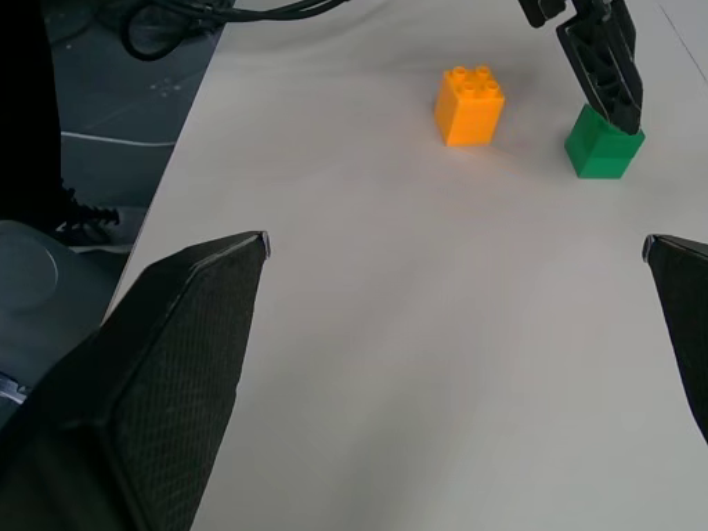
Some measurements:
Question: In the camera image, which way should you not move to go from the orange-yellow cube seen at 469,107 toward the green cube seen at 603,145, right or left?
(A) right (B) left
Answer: (B)

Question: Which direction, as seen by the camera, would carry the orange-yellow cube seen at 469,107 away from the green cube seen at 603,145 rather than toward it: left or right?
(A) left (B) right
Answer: (A)

